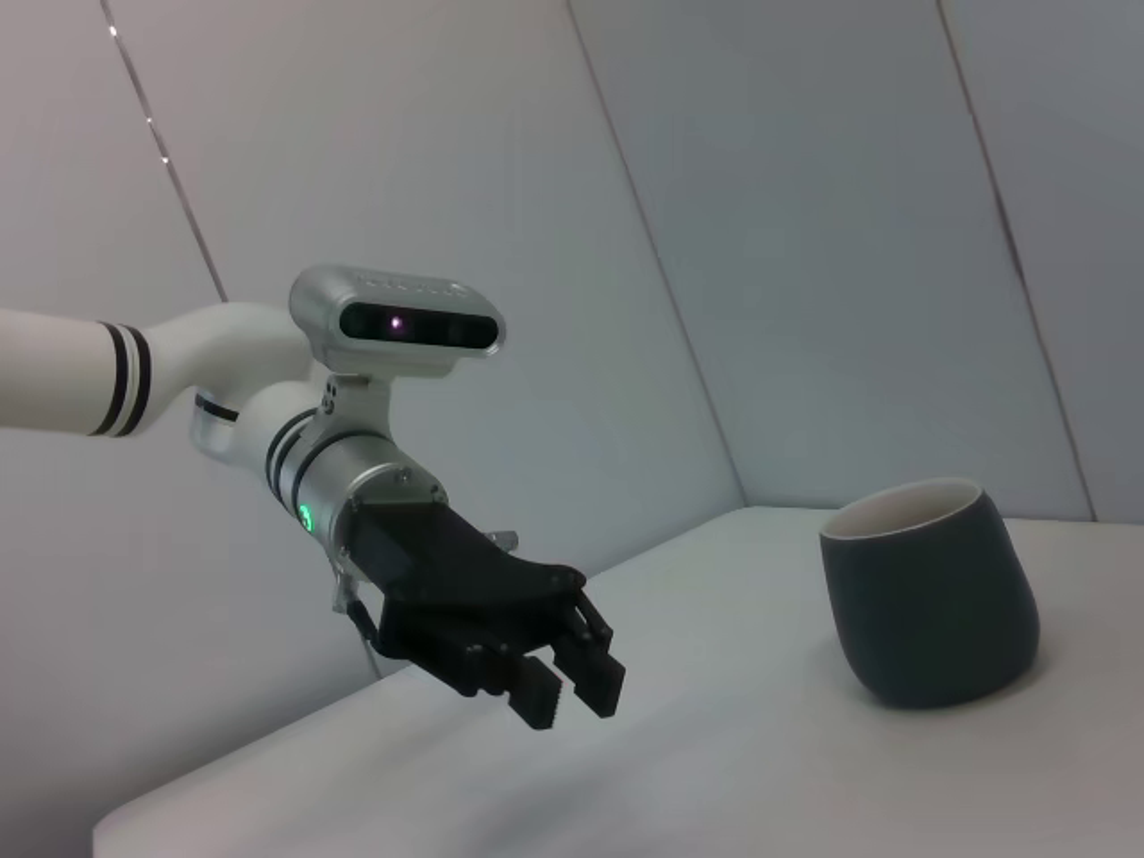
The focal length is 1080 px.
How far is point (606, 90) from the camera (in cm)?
96.3
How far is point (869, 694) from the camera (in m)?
0.553
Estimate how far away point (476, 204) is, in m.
0.928
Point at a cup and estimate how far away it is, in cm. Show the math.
Location: (930, 592)
Edge pixels: (836, 621), (1022, 568)
Apparent span = √((1022 − 836)² + (621 − 568)²) = 193 px
Real span ≈ 8.9 cm
Depth = focal length × real span / apparent span = 1080 × 8.9 / 193 = 49.8 cm
